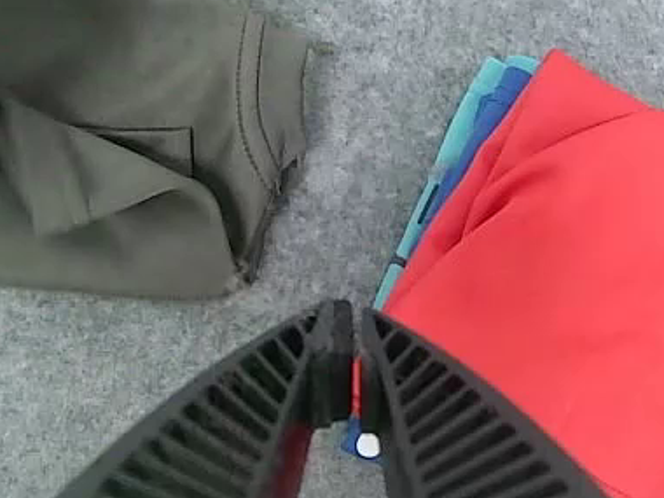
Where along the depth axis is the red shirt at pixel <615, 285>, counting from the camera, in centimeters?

Its depth is about 28.9 centimeters.

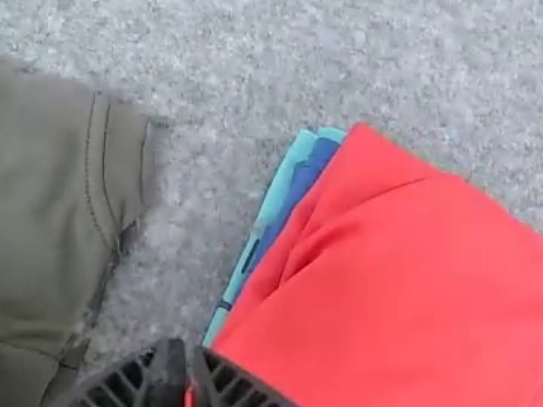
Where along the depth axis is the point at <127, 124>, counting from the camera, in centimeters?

Its depth is about 33.2 centimeters.

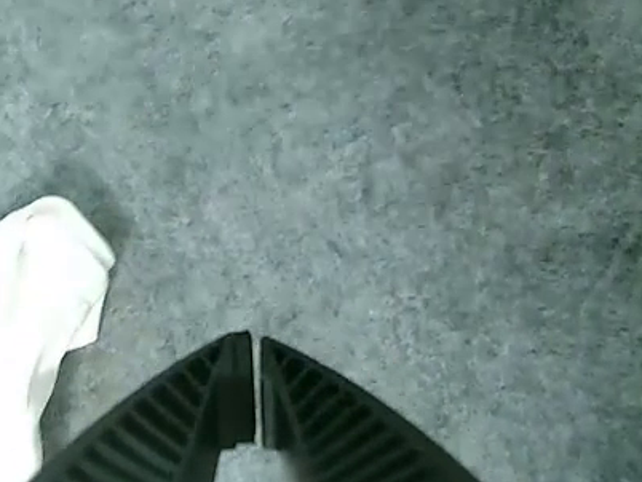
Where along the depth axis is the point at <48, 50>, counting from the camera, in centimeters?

Its depth is about 24.3 centimeters.

